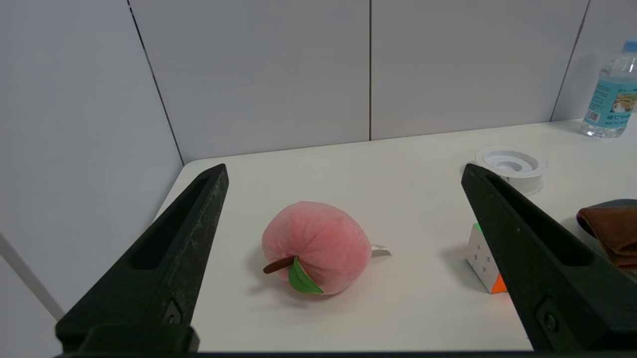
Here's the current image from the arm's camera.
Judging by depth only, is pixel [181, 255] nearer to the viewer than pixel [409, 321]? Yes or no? yes
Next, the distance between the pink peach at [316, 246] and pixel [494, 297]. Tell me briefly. Taking depth into account, the pink peach at [316, 246] and pixel [494, 297] are 197 mm apart.
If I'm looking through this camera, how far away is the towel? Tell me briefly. Along the camera's viewing axis, the towel is 348 mm out.
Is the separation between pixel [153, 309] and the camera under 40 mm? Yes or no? no
